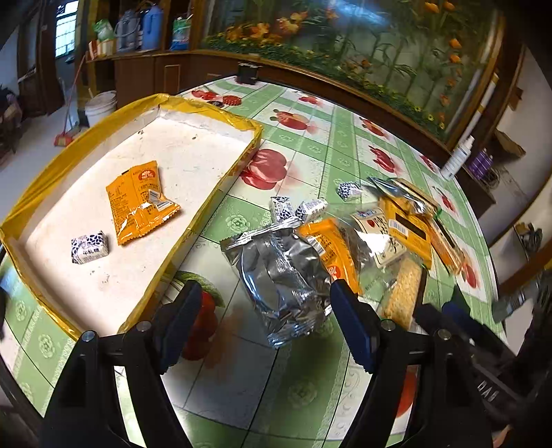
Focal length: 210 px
**Let's figure out how wide the silver foil bag is.**
2.3 in wide.

**Distance of the small patterned candy at (89, 246) relative to the silver foil bag at (283, 276)?**
approx 6.2 in

**hey which is further back, the orange packet or the small patterned candy**
The orange packet is the more distant one.

